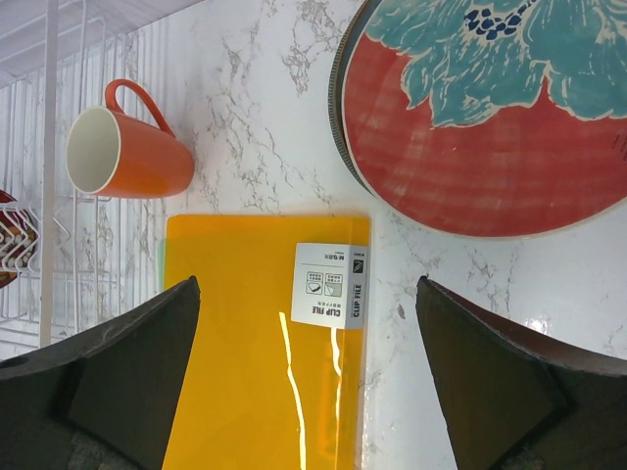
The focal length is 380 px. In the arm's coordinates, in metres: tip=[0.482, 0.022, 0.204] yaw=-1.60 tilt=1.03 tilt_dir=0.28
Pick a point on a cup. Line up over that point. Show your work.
Cup: at (120, 157)
Where the gripper would land: (410, 279)
Error right in the image ≈ -0.226 m
Error up in the image ≈ 0.107 m
Image right, in the arm's axes = (cos(yaw), sin(yaw)) = (cos(-1.60), sin(-1.60)) = (-0.029, -1.000)
Image up, in the arm's axes = (-sin(yaw), cos(yaw)) = (1.000, -0.029)
Move = error right * image right + error up * image up = -0.226 * (-0.029, -1.000) + 0.107 * (1.000, -0.029) = (0.114, 0.223) m
New position = tip + move = (0.482, 0.022) + (0.114, 0.223) = (0.596, 0.245) m
Length of the move = sqrt(0.114^2 + 0.223^2) = 0.250 m
Lined up before the move (within 0.02 m)? 0.250 >= 0.02, so no
